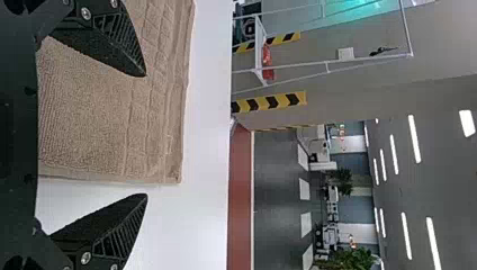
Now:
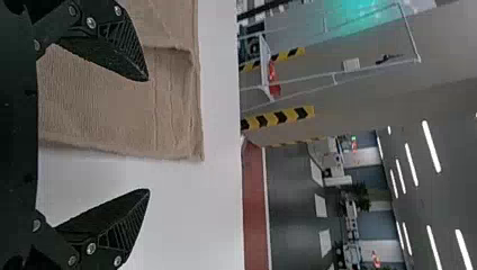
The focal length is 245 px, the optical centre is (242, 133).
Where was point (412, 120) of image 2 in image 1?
[399, 113]
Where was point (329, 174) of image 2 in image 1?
[314, 159]
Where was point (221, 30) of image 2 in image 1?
[215, 17]
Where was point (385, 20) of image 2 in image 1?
[383, 10]
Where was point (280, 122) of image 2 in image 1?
[271, 107]
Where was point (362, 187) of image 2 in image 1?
[346, 173]
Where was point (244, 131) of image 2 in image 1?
[234, 114]
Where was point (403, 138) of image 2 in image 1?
[389, 130]
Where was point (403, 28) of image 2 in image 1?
[400, 21]
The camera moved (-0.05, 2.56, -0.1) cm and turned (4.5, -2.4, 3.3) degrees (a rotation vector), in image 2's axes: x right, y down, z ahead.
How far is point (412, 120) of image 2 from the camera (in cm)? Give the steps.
In image 1: (399, 113)
Lens distortion: small
Corrected for the turn = (399, 113) rotated by (-4.5, 2.4, -3.3) degrees = (412, 122)
Shift in y = 122 - 120 = 2 px, too small to triangulate
Estimated depth ~ 237.1 cm
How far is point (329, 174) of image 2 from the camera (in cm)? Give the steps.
In image 1: (314, 159)
Lens distortion: small
Corrected for the turn = (314, 159) rotated by (-4.5, 2.4, -3.3) degrees = (328, 175)
Shift in x = 328 - 329 = -1 px, too small to triangulate
Estimated depth ~ 896.5 cm
